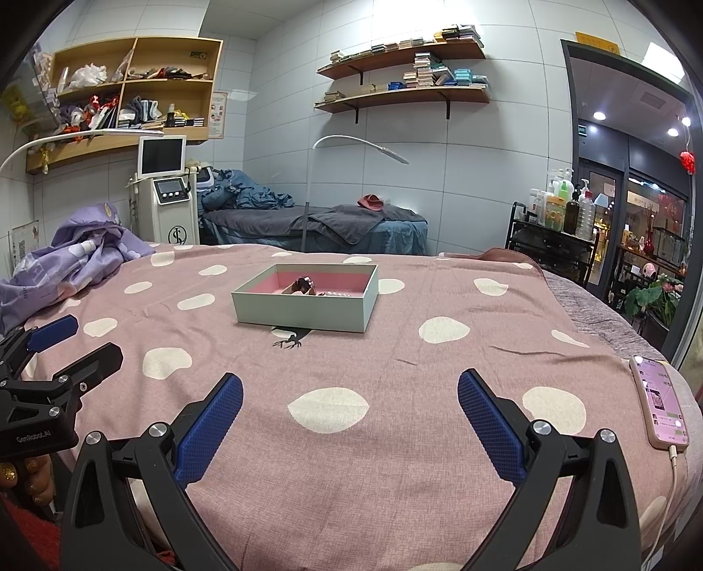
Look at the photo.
Query: What's the camera depth reading for the spot at pixel (448, 177) (centimetres)? Tell me briefly.
Result: Roughly 139 cm from the viewpoint.
Query: Do you think the spot at pixel (250, 349) or the spot at pixel (392, 214) is closer to the camera? Answer in a sentence.
Result: The spot at pixel (250, 349) is in front.
Query: Tell me the distance between the camera and the spot at pixel (237, 386). Give it in centimetres. Answer in a sentence.
Result: That's 10 cm.
Query: At what distance from the camera does the spot at pixel (395, 166) appear (centimetres)? Tell me briefly.
Result: Depth: 158 cm.
Query: What's the range from the camera to the spot at pixel (469, 313) (centimetres)? Tell me briefly.
Result: Maybe 37 cm.
Query: Would you say the spot at pixel (334, 326) lies more than 60 cm from where the camera is?
Result: No
